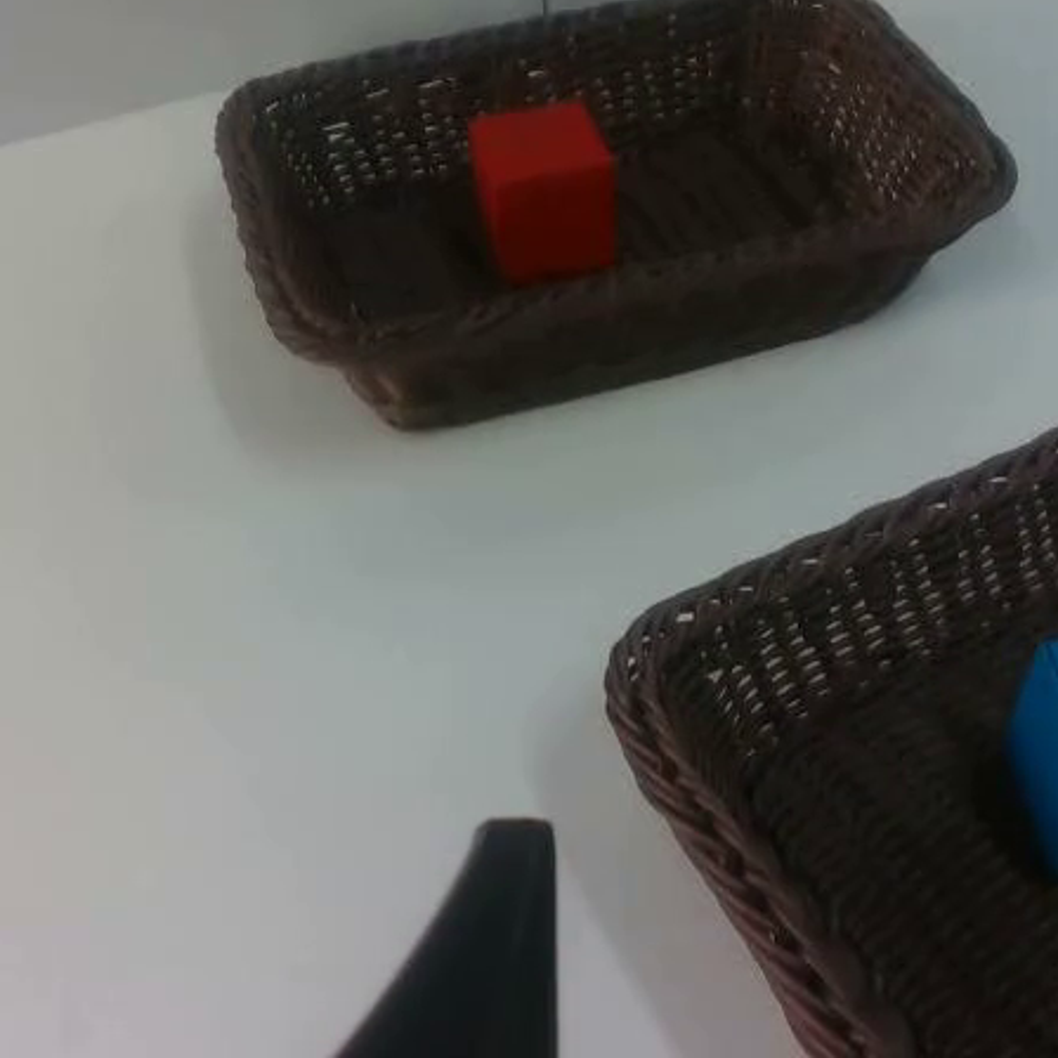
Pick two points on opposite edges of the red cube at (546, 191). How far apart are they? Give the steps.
Physical span ≈ 5.3 cm
Opposite edges: (481, 202), (614, 180)
Span in the image = sqrt((614 - 481)^2 + (202 - 180)^2) = 135 px
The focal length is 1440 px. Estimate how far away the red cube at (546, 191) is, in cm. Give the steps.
Depth = focal length * physical span / span in the image = 1440 * 5.3 / 135 = 56.5 cm
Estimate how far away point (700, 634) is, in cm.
43.0
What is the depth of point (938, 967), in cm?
40.9
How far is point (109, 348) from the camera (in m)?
0.62
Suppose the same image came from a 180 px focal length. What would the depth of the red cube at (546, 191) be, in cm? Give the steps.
Depth = focal length * physical span / span in the image = 180 * 5.3 / 135 = 7.1 cm
